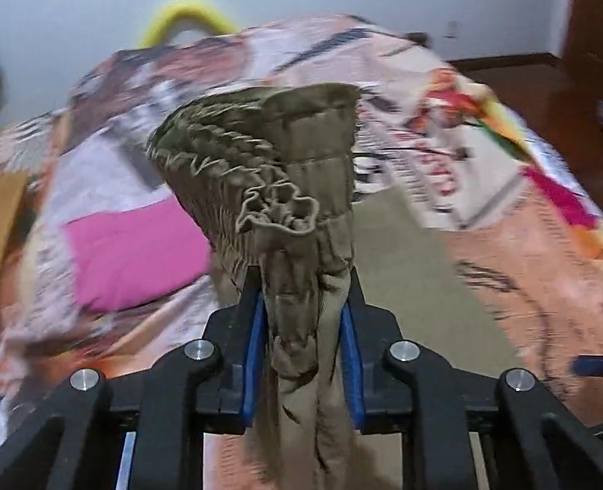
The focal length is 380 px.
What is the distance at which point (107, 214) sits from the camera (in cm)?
51.8

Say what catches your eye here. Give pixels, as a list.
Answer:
- pants (276, 180)

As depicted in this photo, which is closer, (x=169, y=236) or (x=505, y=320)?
(x=505, y=320)

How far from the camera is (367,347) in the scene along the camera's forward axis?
3.39 inches

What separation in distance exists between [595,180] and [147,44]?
191.0cm

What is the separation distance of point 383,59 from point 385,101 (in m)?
0.093

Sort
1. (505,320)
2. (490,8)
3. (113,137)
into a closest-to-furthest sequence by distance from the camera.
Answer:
(505,320) < (113,137) < (490,8)

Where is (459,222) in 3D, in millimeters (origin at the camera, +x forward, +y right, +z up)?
(455, 200, 24)

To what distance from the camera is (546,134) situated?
4.648 feet

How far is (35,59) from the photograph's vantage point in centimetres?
115.3

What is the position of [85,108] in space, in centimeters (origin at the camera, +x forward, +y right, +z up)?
(64.8, -44.0, 25.9)

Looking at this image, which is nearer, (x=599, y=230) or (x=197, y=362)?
(x=197, y=362)

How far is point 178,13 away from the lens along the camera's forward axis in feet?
4.013

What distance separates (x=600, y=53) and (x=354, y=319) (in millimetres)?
2416

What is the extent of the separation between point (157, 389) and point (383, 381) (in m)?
0.046

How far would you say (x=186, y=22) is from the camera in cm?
126.3

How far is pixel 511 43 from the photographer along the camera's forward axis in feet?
5.807

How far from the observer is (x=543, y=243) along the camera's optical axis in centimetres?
40.1
